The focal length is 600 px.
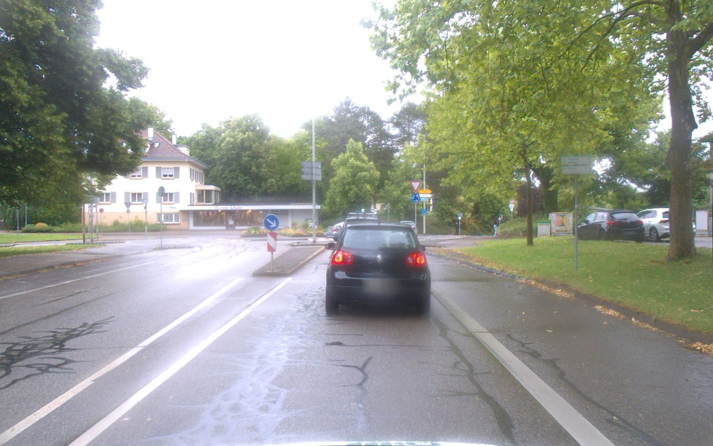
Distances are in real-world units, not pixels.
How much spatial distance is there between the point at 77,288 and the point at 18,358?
790cm

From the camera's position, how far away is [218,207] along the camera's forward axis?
78.8 m

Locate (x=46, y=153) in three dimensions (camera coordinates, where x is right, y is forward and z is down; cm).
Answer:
(-1127, 2144, -224)

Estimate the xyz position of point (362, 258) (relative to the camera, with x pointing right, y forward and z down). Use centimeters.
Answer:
(1, 926, 57)

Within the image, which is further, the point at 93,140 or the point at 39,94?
the point at 93,140

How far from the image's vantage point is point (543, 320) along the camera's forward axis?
9.45 meters

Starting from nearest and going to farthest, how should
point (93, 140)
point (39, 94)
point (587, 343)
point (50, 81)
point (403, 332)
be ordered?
point (587, 343)
point (403, 332)
point (39, 94)
point (50, 81)
point (93, 140)

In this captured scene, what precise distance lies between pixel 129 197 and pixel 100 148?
56.5 metres

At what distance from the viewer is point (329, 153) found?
3119 inches

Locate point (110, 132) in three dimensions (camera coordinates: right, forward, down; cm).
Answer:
(-1016, 2418, -332)

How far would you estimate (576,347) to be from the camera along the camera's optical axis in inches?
295

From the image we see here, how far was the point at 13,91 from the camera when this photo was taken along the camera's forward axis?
68.0 feet

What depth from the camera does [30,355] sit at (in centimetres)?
696

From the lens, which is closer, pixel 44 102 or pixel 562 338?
pixel 562 338

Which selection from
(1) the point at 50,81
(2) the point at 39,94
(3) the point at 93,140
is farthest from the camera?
(3) the point at 93,140

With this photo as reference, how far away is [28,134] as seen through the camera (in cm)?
2180

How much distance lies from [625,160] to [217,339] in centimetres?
3870

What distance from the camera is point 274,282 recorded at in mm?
14304

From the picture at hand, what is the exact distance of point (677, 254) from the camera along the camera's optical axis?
49.3 ft

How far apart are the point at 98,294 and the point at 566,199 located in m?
43.6

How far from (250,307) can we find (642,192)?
40988mm

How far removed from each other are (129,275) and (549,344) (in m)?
13.5

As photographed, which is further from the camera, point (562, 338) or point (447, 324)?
point (447, 324)
